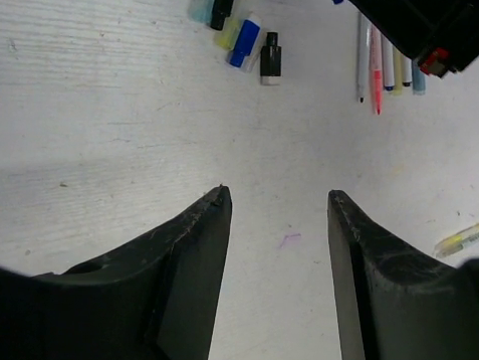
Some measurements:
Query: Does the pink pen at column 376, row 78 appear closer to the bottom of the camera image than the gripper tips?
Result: no
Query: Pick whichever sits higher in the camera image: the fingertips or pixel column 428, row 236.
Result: the fingertips
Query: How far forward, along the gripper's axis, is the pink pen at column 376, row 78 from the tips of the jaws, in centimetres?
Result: about 22 cm
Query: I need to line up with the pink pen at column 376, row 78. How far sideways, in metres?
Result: right by 0.09 m
